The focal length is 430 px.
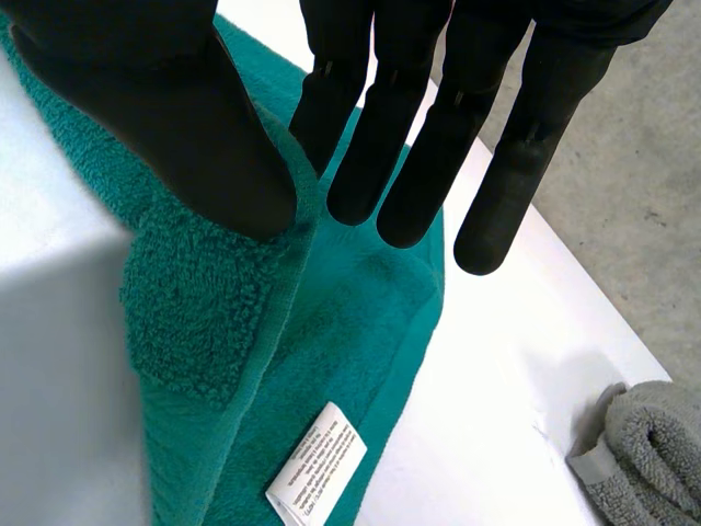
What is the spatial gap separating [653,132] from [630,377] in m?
0.292

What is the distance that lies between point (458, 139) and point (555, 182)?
0.537m

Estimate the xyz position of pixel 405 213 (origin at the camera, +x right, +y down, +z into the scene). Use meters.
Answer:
(0.018, -0.014, 0.131)

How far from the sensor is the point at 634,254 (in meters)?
0.573

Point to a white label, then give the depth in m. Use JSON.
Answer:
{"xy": [319, 464], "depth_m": 0.169}

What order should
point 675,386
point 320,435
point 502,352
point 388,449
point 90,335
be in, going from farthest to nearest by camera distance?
point 675,386 > point 502,352 > point 388,449 > point 320,435 > point 90,335

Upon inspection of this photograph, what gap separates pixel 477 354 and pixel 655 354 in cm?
46.6

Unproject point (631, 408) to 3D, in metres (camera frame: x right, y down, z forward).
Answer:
(0.192, 0.101, 0.289)

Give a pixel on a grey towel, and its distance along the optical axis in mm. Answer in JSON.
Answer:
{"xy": [646, 449], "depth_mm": 269}

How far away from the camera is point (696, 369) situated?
582 millimetres

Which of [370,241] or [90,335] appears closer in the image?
[90,335]

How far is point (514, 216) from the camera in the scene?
11.7cm

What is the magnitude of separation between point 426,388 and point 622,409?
0.534ft

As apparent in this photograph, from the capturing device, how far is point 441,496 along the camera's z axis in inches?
8.25

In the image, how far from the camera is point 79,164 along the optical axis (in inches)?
6.47

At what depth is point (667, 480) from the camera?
26.4 centimetres

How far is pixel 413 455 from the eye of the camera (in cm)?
21.1

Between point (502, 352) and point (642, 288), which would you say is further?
point (642, 288)

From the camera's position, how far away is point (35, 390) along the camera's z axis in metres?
0.127
